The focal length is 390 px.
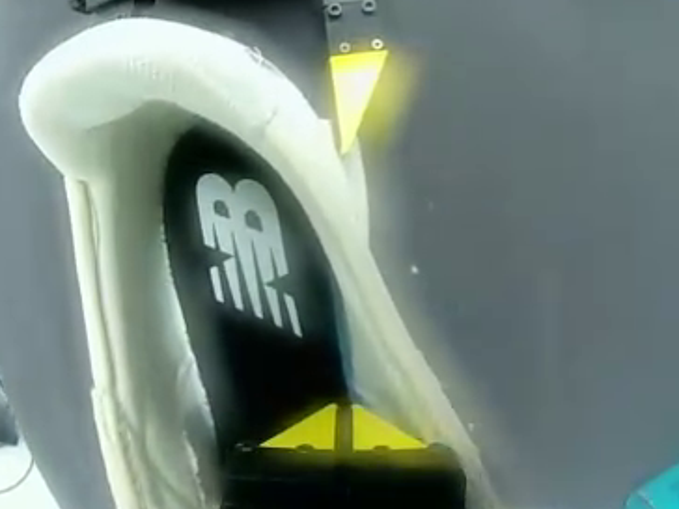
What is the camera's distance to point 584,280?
169 millimetres

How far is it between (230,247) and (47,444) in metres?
0.209

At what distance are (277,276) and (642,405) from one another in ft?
0.747

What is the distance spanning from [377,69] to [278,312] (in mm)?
87

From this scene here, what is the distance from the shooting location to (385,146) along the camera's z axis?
0.165m

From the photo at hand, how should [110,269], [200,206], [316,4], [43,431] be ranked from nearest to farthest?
[110,269] → [200,206] → [316,4] → [43,431]

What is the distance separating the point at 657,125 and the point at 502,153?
11.1 centimetres

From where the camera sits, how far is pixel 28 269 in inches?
6.77

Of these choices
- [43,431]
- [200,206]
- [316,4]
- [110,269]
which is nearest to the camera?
[110,269]

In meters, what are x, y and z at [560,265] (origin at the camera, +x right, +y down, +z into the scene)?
(0.106, 0.005, 0.169)

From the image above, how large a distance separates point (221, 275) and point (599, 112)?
19.4cm

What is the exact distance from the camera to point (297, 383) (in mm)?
125

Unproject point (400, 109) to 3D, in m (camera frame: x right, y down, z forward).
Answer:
(0.026, -0.064, 0.164)

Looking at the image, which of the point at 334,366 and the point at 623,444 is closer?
the point at 334,366

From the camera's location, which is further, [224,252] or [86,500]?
[86,500]

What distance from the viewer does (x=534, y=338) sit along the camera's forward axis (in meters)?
0.171

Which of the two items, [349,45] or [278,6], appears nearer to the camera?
[349,45]

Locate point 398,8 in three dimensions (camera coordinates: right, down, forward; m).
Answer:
(0.027, -0.117, 0.160)

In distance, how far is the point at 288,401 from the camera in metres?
0.126

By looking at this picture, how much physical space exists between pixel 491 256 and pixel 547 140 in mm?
64

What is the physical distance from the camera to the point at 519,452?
17.7cm

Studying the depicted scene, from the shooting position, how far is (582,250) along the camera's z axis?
6.61 inches

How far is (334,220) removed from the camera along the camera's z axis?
0.090 meters
